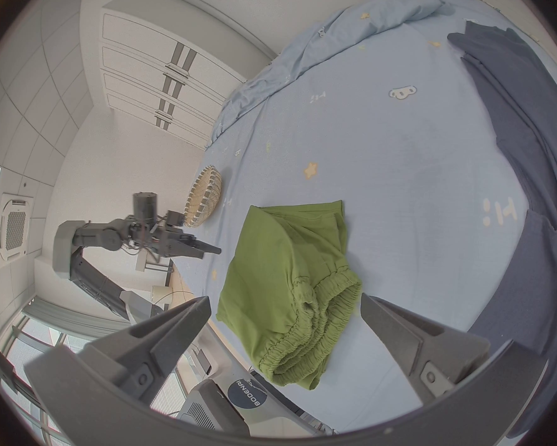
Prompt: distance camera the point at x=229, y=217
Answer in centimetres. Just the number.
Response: 51.4

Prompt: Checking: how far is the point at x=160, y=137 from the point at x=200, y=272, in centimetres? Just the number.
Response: 259.0

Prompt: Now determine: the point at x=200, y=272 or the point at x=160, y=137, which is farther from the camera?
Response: point at x=160, y=137

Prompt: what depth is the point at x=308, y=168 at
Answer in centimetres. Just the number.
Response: 32.1

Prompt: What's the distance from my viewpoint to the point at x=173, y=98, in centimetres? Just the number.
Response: 126.9

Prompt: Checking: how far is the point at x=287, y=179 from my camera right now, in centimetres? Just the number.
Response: 36.1

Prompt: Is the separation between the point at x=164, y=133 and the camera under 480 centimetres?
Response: Yep

